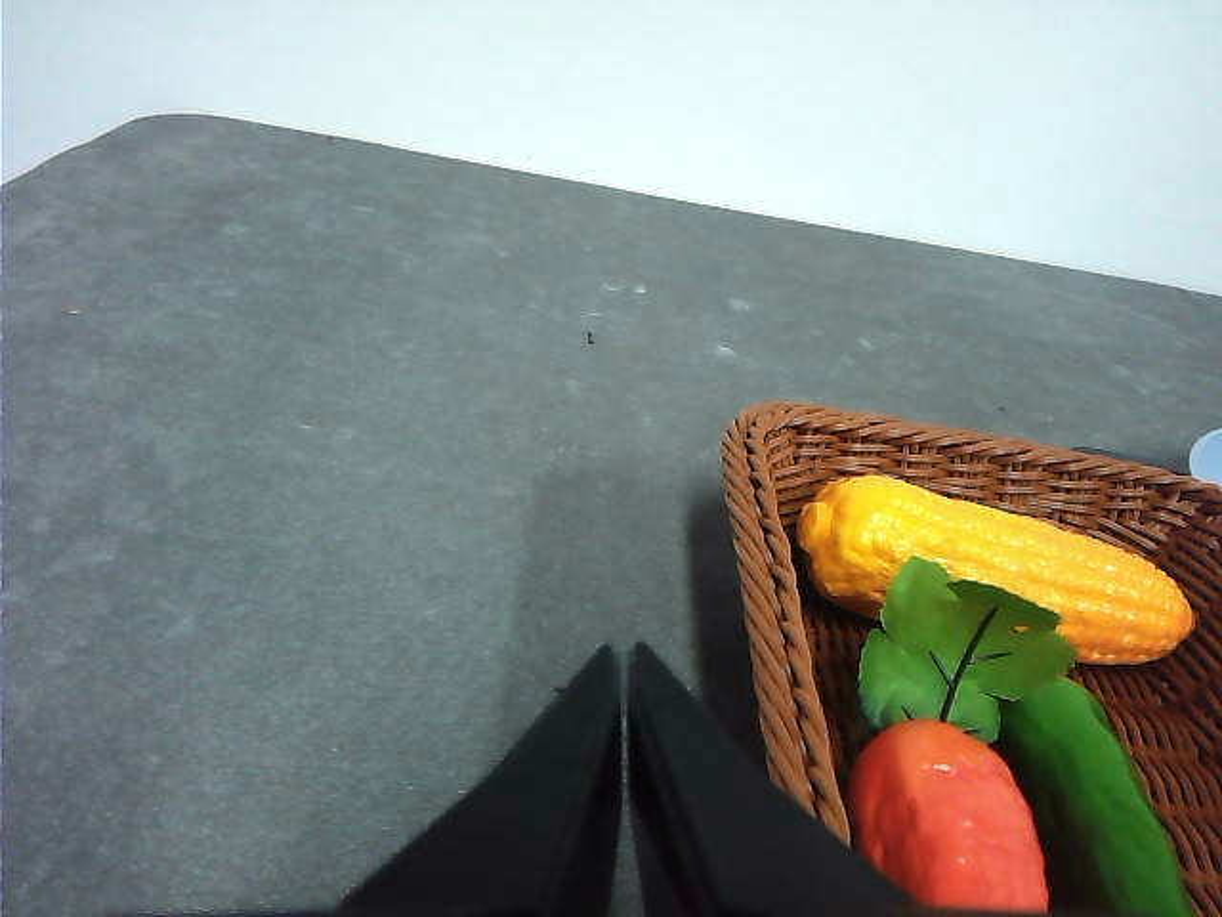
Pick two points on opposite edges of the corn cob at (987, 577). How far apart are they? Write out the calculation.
Actual span ≈ 13.5 cm
Endpoints: (798, 523), (1187, 634)
Span in pixels = √((1187 − 798)² + (634 − 523)²) = 405 px
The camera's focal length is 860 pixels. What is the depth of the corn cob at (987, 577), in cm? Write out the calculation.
Depth = focal length × actual span ÷ span in pixels = 860 × 13.5 ÷ 405 = 28.7 cm
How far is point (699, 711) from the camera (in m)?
0.103
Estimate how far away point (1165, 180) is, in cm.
73.1
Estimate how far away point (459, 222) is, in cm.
59.2
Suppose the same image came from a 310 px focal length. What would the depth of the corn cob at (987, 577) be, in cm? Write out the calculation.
Depth = focal length × actual span ÷ span in pixels = 310 × 13.5 ÷ 405 = 10.3 cm
